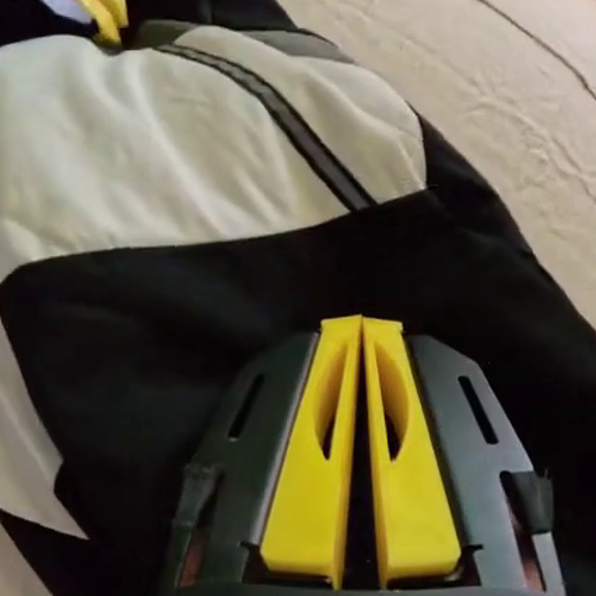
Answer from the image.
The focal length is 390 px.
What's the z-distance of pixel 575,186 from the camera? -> 0.269 metres.
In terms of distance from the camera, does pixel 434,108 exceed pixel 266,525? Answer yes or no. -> Yes.
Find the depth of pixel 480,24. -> 0.329 metres.
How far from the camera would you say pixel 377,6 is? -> 0.303 metres.
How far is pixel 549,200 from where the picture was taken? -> 0.255 metres.
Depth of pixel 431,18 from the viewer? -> 0.312 metres.
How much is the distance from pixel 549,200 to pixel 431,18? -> 0.215 metres.
